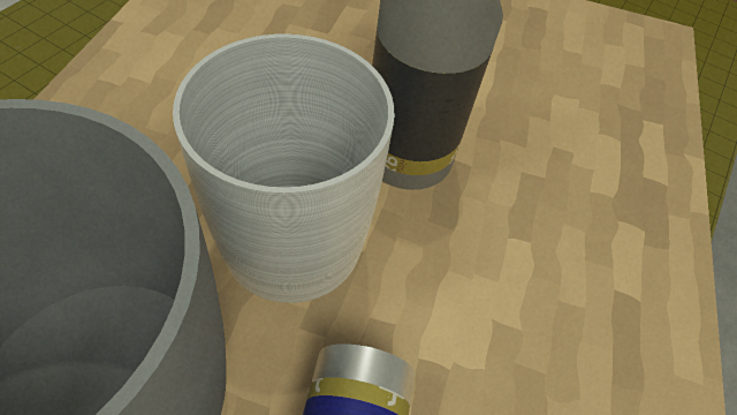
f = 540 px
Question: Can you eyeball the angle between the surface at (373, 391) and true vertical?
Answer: 78°

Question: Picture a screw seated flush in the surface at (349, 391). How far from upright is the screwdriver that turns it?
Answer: 13°

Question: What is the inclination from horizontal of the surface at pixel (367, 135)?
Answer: 89°

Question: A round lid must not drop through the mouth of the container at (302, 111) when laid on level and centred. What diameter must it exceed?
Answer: 3.3 inches

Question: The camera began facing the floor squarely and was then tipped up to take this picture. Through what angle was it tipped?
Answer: 35°

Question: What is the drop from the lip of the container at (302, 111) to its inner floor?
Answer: 4.2 inches

